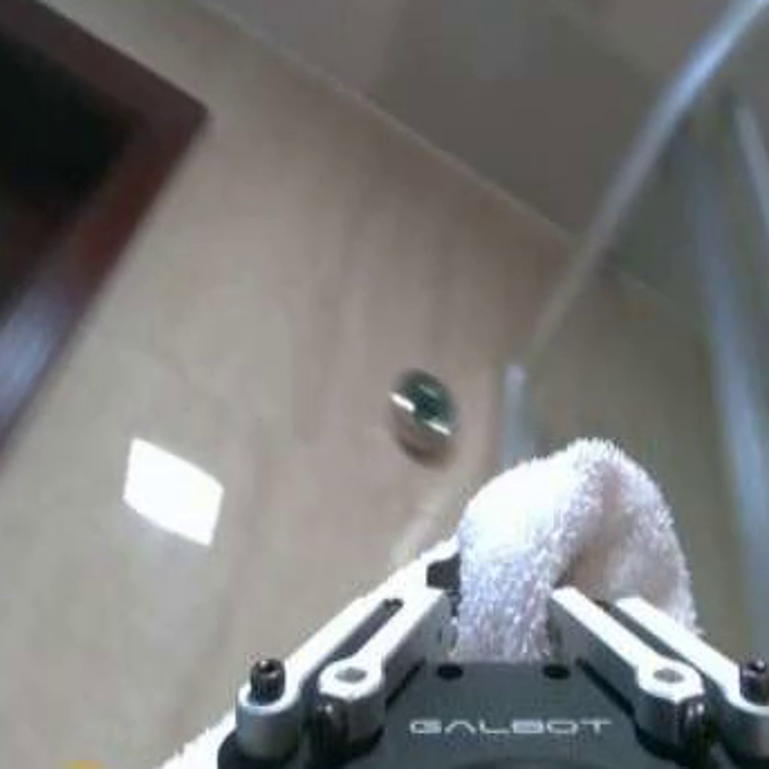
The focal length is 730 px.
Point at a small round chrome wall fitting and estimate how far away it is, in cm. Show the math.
Position in the image: (424, 409)
Edges: (393, 414), (456, 414)
Apparent size = 456 - 393 = 63 px
Physical size ≈ 8.2 cm
Distance from the camera = focal length × physical size / apparent size = 730 × 8.2 / 63 = 95.0 cm
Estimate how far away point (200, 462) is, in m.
0.778
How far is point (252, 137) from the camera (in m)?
1.076
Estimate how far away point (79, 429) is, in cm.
73.7
